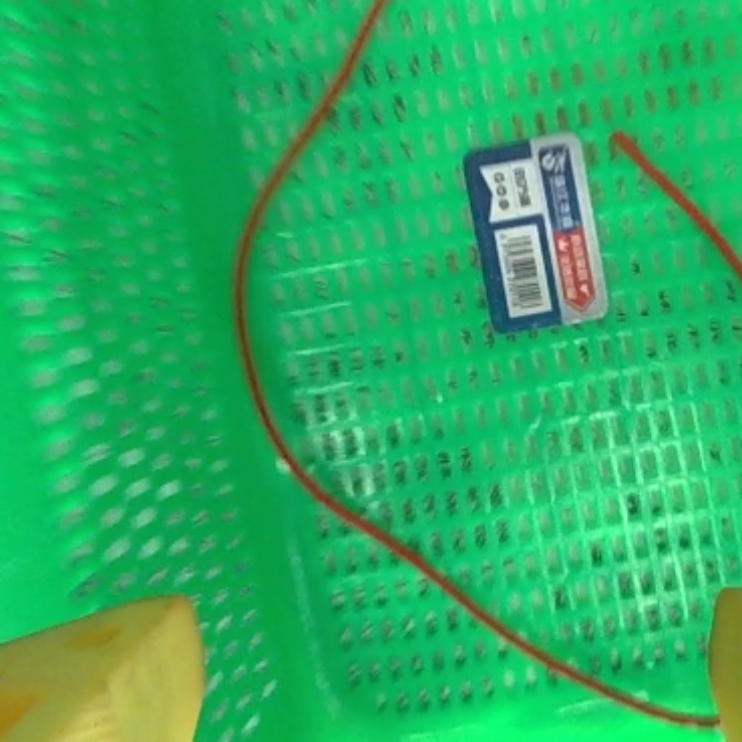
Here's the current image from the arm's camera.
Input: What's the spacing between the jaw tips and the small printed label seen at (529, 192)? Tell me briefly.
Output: Approximately 15.7 centimeters.
